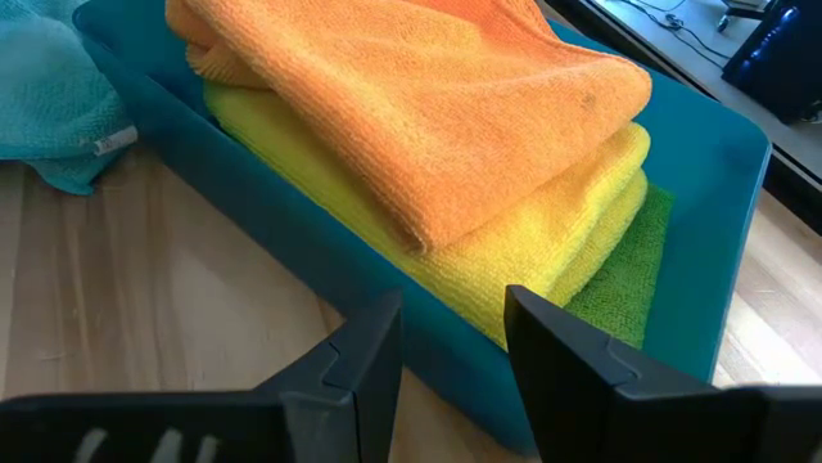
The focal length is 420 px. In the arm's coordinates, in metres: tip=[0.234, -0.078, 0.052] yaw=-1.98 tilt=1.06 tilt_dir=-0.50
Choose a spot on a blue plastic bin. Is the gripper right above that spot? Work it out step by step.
Blue plastic bin: at (719, 245)
Where the gripper would land: (443, 332)
Error right in the picture ~ 0.115 m
Error up in the picture ~ 0.046 m
Picture right, in the arm's axes = (cos(yaw), sin(yaw)) = (cos(-1.98), sin(-1.98)) = (-0.398, -0.917)
Picture up, in the arm's axes = (-sin(yaw), cos(yaw)) = (0.917, -0.398)
Move = error right * picture right + error up * picture up = 0.115 * (-0.398, -0.917) + 0.046 * (0.917, -0.398) = (-0.004, -0.124) m
Goal = tip + move = (0.234, -0.078) + (-0.004, -0.124) = (0.230, -0.202) m
Distance to move = sqrt((-0.004)**2 + (-0.124)**2) = 0.124 m
Lined up (within 0.02 m)? 0.124 >= 0.02, so no
